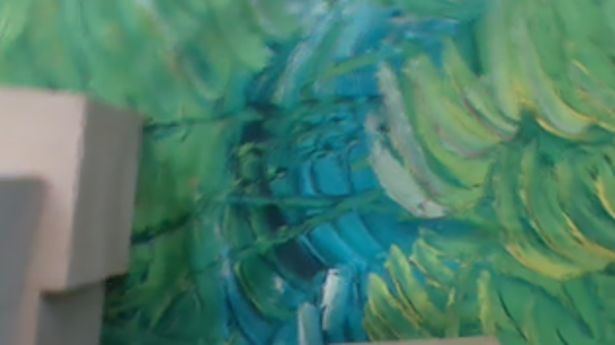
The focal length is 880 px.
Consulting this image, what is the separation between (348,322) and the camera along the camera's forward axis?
32.0 cm

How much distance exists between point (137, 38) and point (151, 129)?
34 mm

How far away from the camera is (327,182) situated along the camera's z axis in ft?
1.065

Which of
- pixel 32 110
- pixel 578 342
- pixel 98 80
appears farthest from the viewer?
pixel 98 80

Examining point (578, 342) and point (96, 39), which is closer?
point (578, 342)

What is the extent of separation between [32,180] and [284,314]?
0.338 feet

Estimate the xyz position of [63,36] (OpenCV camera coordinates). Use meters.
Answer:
(-0.088, -0.050, 0.336)

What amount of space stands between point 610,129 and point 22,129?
0.198m

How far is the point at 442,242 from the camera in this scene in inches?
12.55

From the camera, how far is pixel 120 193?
0.312m

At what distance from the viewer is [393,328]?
1.047 feet

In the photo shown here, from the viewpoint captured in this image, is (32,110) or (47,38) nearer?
(32,110)

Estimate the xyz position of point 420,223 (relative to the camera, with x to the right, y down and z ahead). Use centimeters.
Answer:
(4.1, 1.9, 32.0)

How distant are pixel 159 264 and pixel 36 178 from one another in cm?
7.5

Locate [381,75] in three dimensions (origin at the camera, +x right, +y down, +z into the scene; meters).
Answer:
(0.027, -0.036, 0.324)

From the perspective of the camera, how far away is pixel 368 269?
320mm

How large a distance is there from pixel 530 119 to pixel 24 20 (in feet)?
0.616

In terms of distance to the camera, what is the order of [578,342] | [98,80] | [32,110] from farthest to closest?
1. [98,80]
2. [578,342]
3. [32,110]

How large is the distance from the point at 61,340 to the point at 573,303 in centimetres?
17.4

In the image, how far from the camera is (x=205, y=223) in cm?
32.8

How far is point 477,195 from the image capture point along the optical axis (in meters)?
0.318

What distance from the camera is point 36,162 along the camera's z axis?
0.905ft
